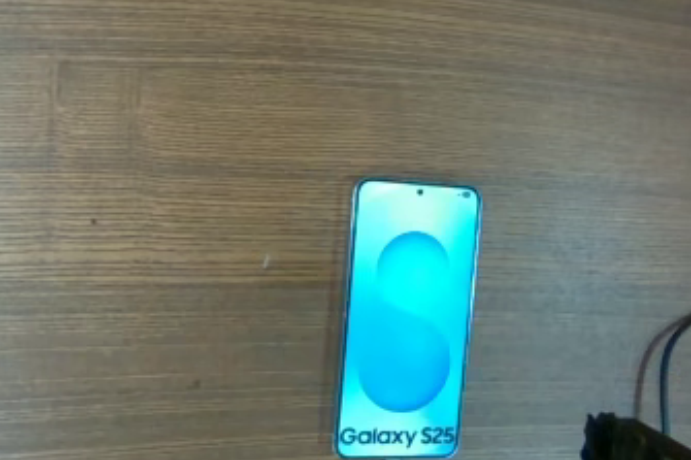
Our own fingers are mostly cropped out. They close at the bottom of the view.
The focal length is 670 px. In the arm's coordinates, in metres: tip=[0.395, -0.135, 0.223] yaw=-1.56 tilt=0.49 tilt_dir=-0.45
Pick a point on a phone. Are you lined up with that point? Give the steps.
Phone: pixel (415, 230)
Going straight down, the gripper lands at: (172, 270)
Gap right in the image ≈ 0.124 m
Gap up in the image ≈ 0.020 m
Image right, in the arm's axes = (cos(yaw), sin(yaw)) = (cos(-1.56), sin(-1.56)) = (0.011, -1.000)
Image up, in the arm's axes = (-sin(yaw), cos(yaw)) = (1.000, 0.011)
Move = gap right · image right + gap up · image up = 0.124 · (0.011, -1.000) + 0.020 · (1.000, 0.011) = (0.021, -0.124) m
Target = tip + move = (0.395, -0.135) + (0.021, -0.124) = (0.416, -0.259) m
Length of the move = √(0.021² + (-0.124)²) = 0.126 m
Lined up (within 0.02 m)? 0.126 ≥ 0.02, so no
